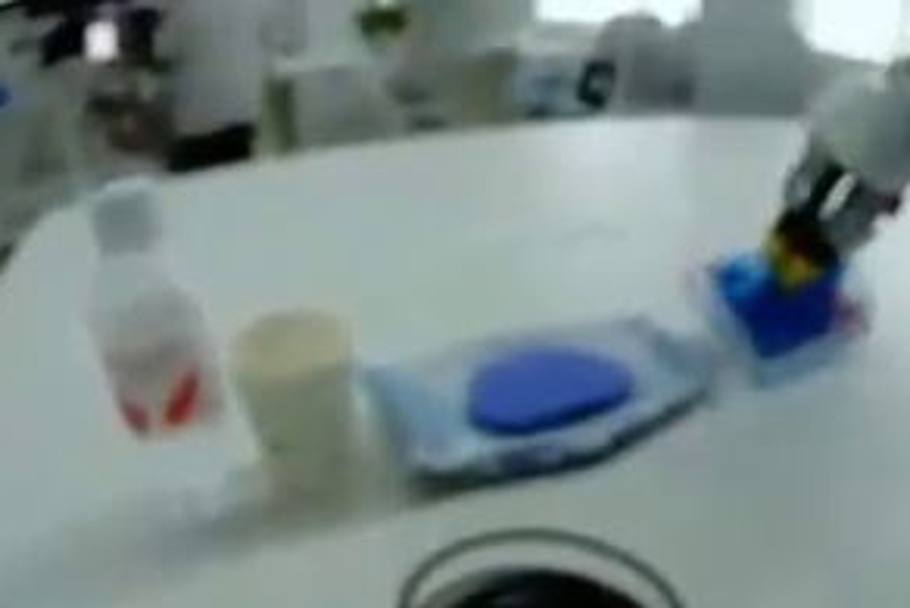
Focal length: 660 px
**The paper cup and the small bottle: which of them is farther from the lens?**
The paper cup, it's more distant.

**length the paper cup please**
I'd put the paper cup at 3.9 inches.

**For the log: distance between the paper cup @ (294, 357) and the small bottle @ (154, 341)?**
Just about 2.9 inches.

